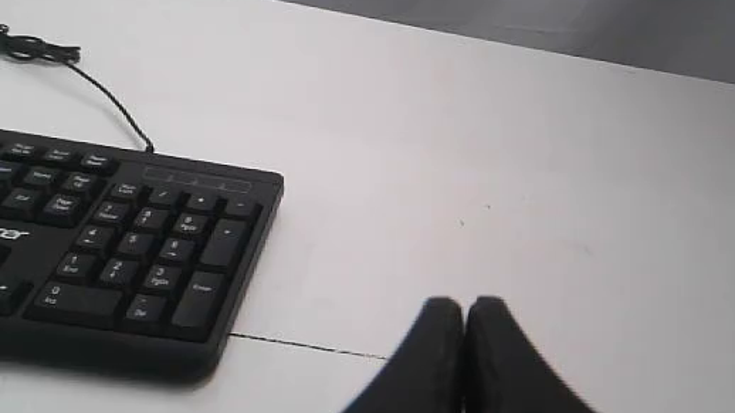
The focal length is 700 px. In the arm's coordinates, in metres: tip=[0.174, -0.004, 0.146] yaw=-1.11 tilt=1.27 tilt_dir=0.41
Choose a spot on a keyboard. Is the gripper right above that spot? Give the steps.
Keyboard: pixel (121, 251)
Going straight down, the gripper lands: below the image
Gap right in the image ≈ -0.131 m
Gap up in the image ≈ 0.166 m
Image right, in the arm's axes = (cos(yaw), sin(yaw)) = (cos(-1.11), sin(-1.11)) = (0.445, -0.896)
Image up, in the arm's axes = (-sin(yaw), cos(yaw)) = (0.896, 0.445)
Move = gap right * image right + gap up * image up = -0.131 * (0.445, -0.896) + 0.166 * (0.896, 0.445) = (0.090, 0.191) m
Goal = tip + move = (0.174, -0.004) + (0.090, 0.191) = (0.264, 0.187) m
Length of the move = sqrt(0.090^2 + 0.191^2) = 0.211 m
Lined up (within 0.02 m)? 0.211 >= 0.02, so no
